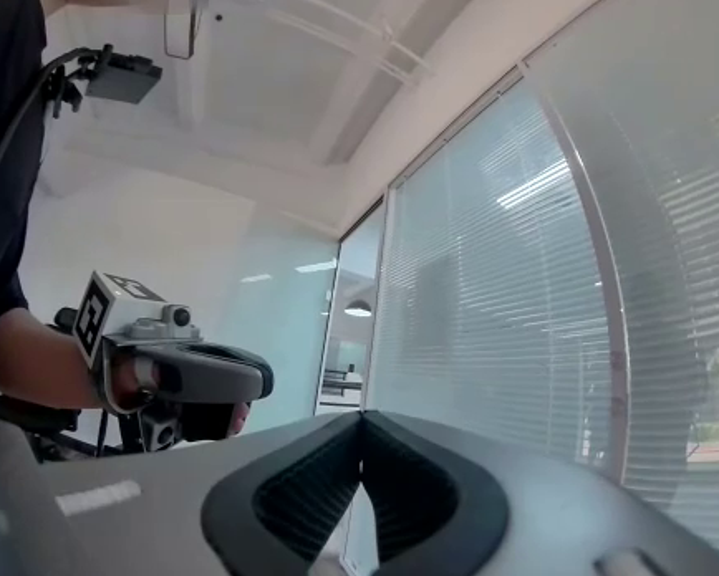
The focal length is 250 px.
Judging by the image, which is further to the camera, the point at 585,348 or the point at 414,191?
the point at 414,191

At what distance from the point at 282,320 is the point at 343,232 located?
90.0 cm

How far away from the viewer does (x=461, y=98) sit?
989 millimetres

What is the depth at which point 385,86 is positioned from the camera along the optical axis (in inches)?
69.86

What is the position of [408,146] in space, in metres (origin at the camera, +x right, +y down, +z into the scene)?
(0.290, -0.849, 1.377)

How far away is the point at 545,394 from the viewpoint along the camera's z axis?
492 millimetres

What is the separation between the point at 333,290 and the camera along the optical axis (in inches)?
82.54

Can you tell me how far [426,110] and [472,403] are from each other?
1525mm

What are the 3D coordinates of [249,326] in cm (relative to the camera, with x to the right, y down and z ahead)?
(-78.9, 27.8, 171.4)

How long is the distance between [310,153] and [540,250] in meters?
2.446

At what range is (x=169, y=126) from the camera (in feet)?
6.111

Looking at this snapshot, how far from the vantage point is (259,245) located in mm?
1855

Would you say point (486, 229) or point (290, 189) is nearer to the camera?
point (486, 229)

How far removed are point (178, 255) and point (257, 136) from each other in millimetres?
1483

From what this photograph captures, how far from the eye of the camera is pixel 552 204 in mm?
569

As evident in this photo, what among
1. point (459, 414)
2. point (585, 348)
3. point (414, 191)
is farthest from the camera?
point (414, 191)

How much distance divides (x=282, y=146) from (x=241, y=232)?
1.157 metres

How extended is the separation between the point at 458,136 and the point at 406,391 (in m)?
1.139

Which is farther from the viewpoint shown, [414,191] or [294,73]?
[294,73]

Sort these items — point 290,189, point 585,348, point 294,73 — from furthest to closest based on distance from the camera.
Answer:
1. point 290,189
2. point 294,73
3. point 585,348

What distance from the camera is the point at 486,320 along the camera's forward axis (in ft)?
2.341

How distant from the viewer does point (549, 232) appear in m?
0.573

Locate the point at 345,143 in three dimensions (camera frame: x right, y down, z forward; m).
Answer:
(-0.146, -1.466, 2.342)
